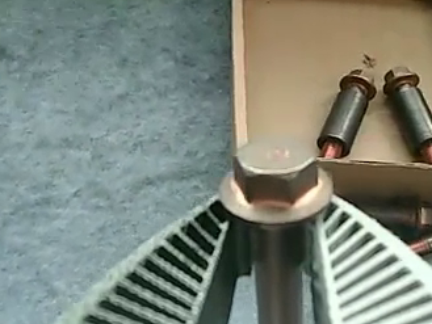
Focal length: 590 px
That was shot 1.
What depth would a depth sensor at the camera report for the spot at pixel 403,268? ~94 mm.
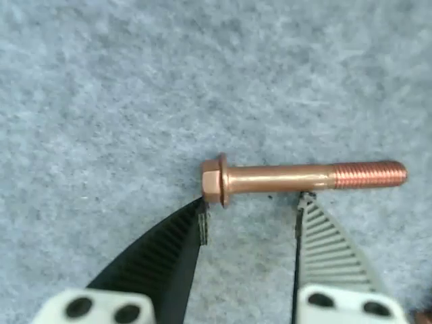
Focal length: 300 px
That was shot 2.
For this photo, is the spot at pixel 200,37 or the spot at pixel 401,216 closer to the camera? The spot at pixel 200,37.
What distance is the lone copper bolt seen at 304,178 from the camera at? ~112 mm.
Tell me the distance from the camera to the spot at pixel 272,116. ~108 mm.
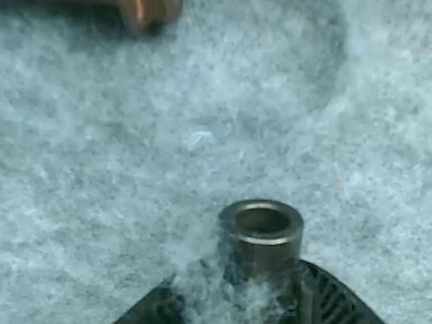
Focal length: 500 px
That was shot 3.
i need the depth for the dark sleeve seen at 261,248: ~98 mm.
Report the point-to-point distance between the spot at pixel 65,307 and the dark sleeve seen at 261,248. ~74 mm.
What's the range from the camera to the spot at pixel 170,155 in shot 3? ~129 mm.
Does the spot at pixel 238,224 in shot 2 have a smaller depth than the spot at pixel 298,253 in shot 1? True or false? False.
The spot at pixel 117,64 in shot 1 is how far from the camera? ~331 mm.
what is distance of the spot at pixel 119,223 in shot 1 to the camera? ~278 mm.
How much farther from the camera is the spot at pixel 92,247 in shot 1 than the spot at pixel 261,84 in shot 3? 150 mm.
